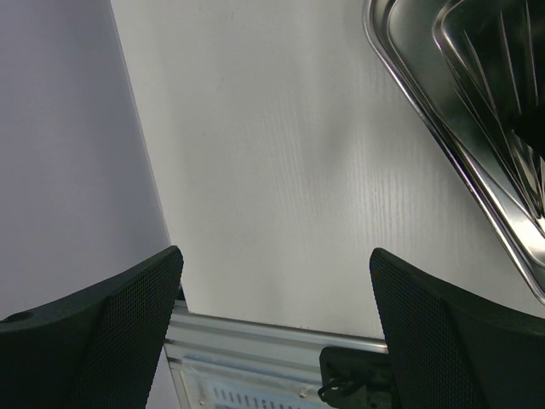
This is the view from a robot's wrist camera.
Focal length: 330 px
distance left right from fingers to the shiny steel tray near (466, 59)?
right: 0.121 meters
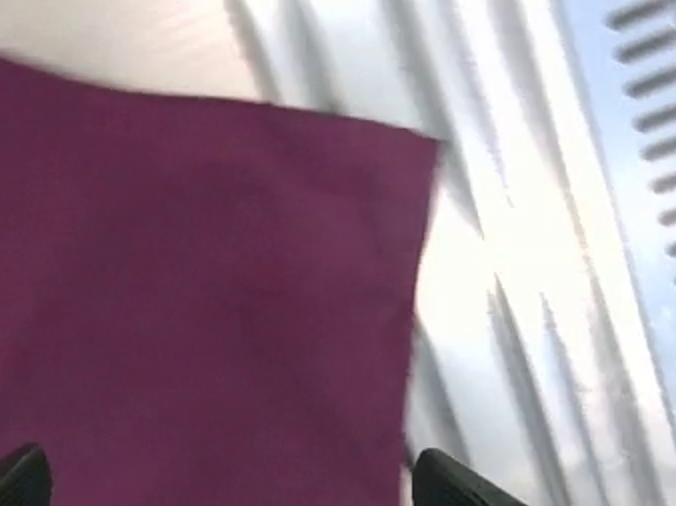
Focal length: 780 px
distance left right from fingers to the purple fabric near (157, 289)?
left: 0.026 meters
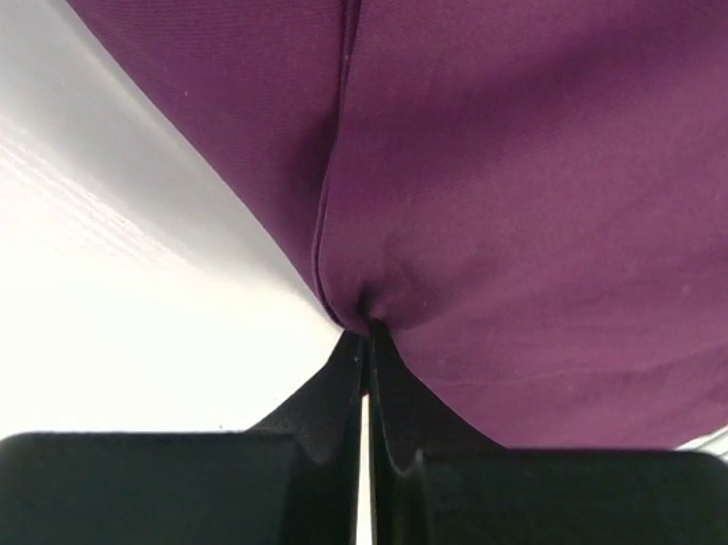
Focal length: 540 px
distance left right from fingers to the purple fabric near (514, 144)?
right: 0.037 meters
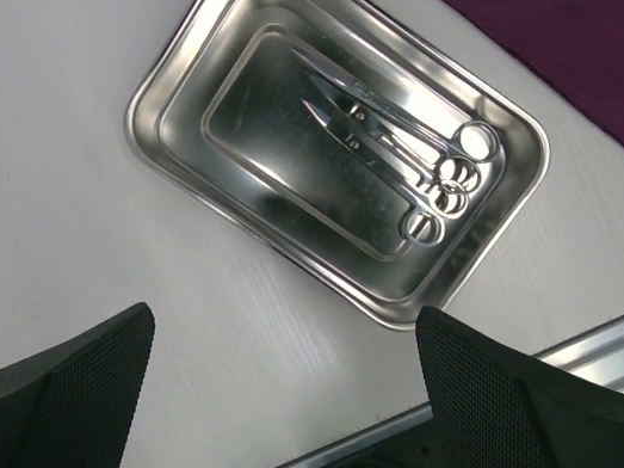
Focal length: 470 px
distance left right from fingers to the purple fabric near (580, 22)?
right: 0.197 meters
